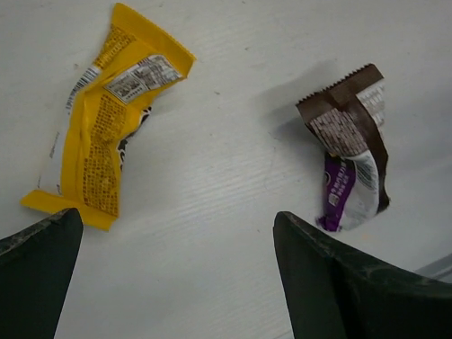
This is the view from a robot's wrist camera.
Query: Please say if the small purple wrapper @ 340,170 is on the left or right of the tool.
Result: right
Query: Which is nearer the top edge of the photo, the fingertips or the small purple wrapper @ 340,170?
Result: the small purple wrapper @ 340,170
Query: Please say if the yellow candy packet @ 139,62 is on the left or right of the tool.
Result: left
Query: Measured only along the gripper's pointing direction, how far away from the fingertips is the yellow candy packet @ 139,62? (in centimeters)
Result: 9.9 cm
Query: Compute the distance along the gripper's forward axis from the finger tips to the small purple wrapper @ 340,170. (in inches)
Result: 3.5 in
